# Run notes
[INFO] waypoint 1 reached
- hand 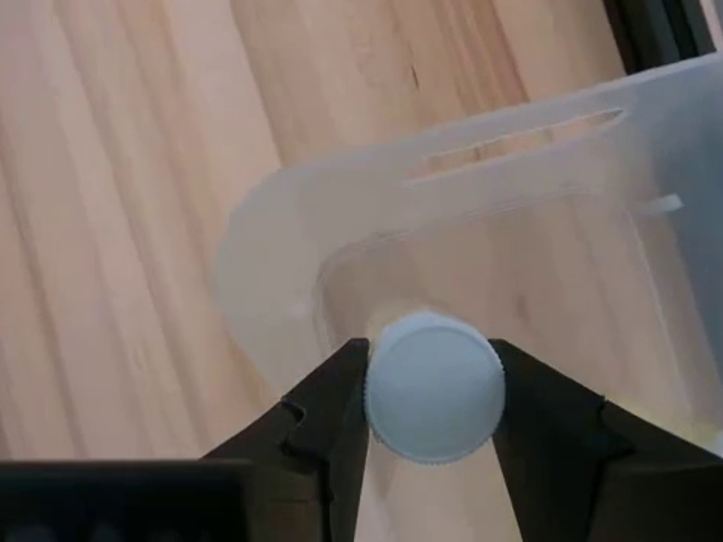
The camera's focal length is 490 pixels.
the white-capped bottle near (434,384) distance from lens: 9 centimeters.
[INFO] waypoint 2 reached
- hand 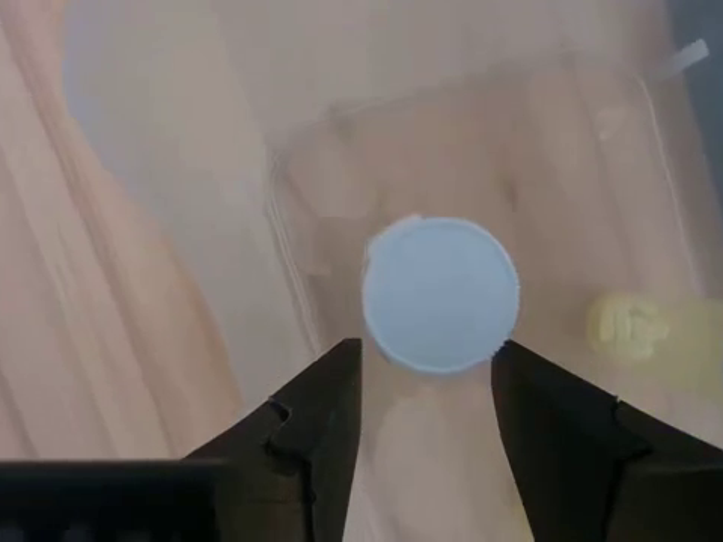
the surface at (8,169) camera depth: 15 centimeters.
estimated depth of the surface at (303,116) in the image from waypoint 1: 18 centimeters.
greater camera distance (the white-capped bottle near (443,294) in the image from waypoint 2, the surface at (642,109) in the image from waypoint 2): The surface at (642,109) in the image from waypoint 2.
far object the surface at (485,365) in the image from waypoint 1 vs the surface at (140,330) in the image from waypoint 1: The surface at (140,330) in the image from waypoint 1.
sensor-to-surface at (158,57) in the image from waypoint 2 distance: 15 centimeters.
